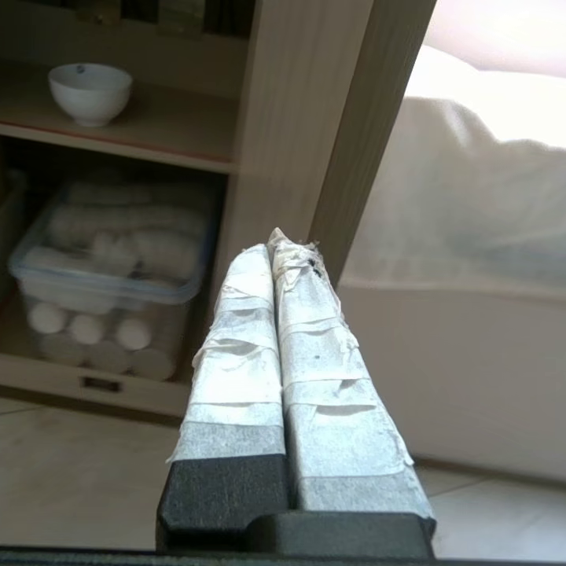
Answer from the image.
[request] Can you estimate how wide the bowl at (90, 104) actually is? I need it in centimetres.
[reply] roughly 10.7 centimeters
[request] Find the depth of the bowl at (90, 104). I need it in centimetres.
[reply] roughly 70.3 centimeters
